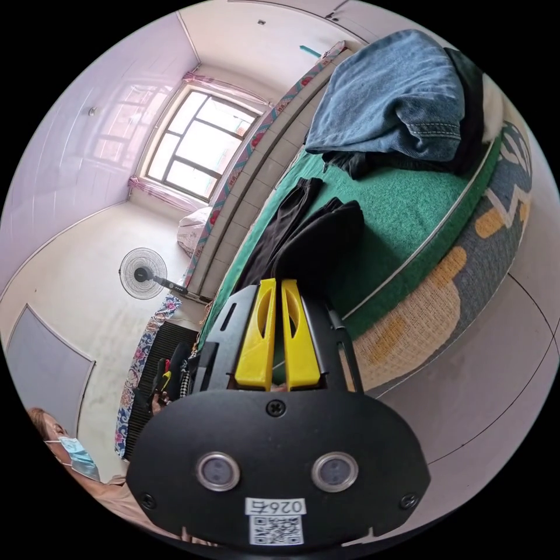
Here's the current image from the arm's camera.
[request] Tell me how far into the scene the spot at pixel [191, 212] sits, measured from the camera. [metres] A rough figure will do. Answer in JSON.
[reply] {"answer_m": 3.0}
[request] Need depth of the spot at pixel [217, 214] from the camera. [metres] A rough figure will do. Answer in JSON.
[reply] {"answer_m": 1.6}
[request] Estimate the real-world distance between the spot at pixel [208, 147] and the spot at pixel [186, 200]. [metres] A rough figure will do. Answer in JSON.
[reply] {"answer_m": 1.3}
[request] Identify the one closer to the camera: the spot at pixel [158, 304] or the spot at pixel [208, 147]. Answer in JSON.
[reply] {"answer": "spot at pixel [158, 304]"}
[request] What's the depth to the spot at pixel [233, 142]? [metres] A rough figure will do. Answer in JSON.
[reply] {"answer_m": 2.5}
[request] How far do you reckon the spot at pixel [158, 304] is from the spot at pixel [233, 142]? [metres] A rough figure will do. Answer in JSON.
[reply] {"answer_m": 3.4}
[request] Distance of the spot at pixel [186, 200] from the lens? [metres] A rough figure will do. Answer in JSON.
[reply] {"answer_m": 2.9}
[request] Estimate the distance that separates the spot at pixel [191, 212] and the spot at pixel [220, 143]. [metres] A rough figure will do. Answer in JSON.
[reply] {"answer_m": 1.6}
